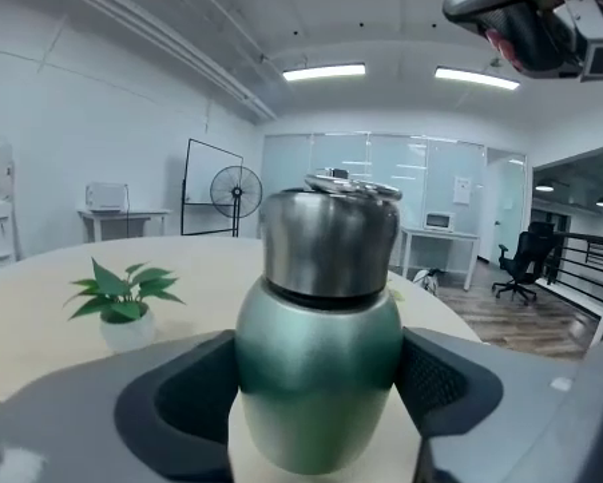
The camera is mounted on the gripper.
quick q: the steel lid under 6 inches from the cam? yes
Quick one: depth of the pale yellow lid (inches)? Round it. not in the image
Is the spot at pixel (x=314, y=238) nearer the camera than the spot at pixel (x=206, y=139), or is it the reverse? spot at pixel (x=314, y=238)
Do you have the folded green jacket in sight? no
